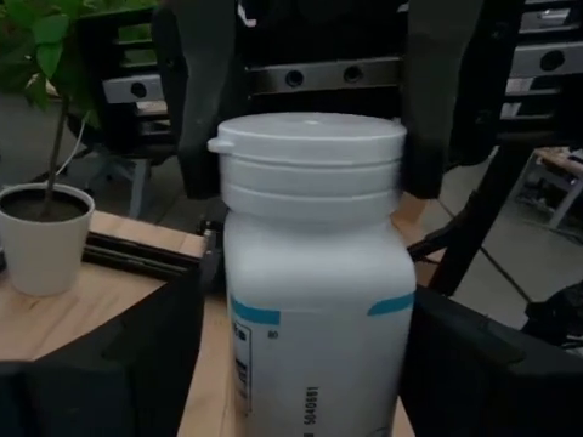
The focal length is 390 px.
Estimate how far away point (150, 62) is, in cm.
15.8
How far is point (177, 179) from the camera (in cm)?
331.9
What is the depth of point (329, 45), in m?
0.149
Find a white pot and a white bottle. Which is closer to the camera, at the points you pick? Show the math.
White pot: at (43, 244), depth: about 55.2 cm
White bottle: at (318, 262), depth: about 7.7 cm
Compare the depths: 7.7 < 55.2
Closer: white bottle
